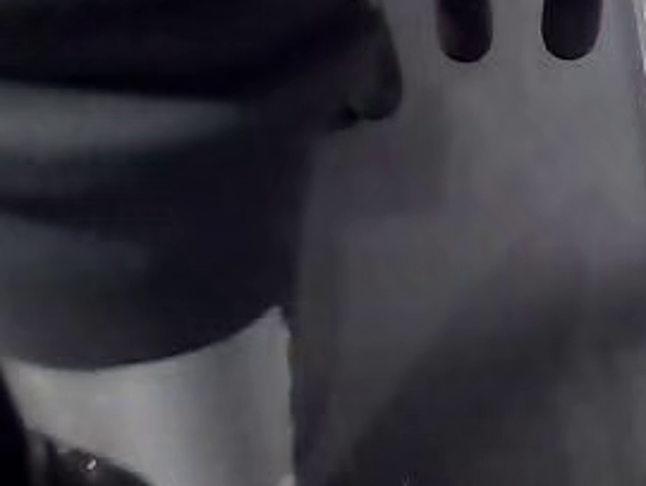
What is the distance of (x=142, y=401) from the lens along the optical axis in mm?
70

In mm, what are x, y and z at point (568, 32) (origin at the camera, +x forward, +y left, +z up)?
(164, -58, 51)

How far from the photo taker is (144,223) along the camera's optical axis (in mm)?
59

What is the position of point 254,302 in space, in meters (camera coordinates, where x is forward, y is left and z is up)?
(0.069, 0.006, -0.005)

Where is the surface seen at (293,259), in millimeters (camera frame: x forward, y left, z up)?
(72, 3, -2)

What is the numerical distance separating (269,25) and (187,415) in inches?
1.48

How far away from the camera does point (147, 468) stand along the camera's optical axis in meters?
0.074

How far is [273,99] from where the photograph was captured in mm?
58

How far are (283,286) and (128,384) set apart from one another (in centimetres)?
1.6

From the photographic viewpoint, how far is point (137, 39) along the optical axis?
0.051 meters

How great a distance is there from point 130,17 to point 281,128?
1.4 cm

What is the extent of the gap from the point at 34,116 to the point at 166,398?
2.8 centimetres

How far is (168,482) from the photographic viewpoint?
2.97 inches

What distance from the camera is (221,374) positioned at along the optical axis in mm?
70

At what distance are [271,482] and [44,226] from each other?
0.039m

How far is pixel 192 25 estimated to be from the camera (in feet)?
0.168

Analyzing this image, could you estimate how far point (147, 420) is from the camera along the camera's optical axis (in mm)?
71
